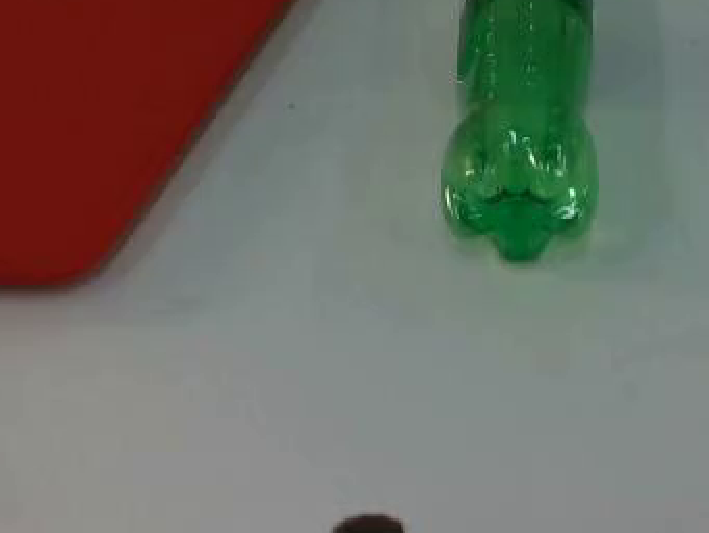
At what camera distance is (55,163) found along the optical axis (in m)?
0.564

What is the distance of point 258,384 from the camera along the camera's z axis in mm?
478

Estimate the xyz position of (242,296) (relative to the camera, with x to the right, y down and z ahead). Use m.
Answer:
(-0.044, 0.012, 0.507)

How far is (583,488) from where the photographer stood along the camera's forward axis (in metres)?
0.433

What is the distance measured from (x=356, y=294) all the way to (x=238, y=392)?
0.201ft

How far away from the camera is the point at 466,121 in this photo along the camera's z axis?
497 millimetres

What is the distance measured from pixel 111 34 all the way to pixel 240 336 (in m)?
0.198

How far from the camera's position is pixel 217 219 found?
21.05 inches

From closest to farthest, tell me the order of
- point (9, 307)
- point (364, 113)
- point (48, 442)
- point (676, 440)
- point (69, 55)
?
point (676, 440) → point (48, 442) → point (9, 307) → point (364, 113) → point (69, 55)

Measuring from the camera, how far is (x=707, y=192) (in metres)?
0.514

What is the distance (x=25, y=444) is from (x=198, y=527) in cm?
7.6

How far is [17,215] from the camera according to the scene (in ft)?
1.790

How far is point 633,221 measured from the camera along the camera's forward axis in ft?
1.668

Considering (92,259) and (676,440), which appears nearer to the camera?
(676,440)

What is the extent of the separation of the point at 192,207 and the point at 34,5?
16.5 centimetres

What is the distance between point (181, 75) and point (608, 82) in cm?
19.5

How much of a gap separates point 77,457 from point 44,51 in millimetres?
229

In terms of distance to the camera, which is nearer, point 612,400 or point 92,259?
point 612,400

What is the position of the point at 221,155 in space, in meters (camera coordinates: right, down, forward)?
(-0.058, -0.049, 0.560)

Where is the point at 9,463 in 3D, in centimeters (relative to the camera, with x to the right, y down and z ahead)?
(-12.2, 7.0, 46.9)

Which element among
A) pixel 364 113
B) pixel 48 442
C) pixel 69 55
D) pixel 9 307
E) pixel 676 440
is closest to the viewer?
pixel 676 440

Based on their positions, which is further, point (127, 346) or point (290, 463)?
point (127, 346)

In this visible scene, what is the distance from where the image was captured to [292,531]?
1.431ft
